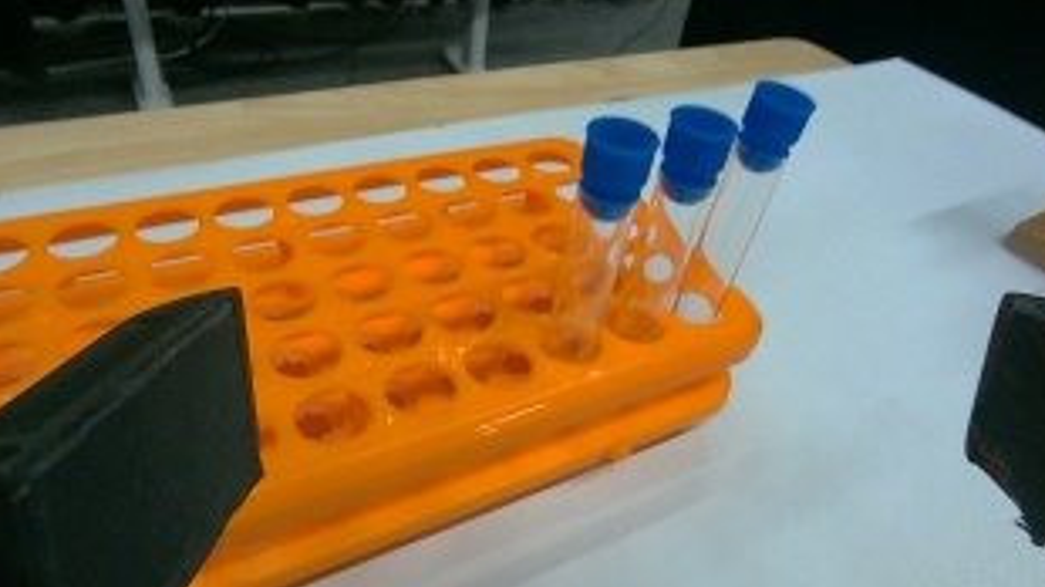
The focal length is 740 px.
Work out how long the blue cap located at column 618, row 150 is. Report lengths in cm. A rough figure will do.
2 centimetres
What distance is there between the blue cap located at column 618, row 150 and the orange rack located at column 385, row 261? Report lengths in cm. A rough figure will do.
9 centimetres
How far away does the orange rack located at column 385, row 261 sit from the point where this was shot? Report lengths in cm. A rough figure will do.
22 centimetres
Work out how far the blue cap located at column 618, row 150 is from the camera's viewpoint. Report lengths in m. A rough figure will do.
0.15 metres
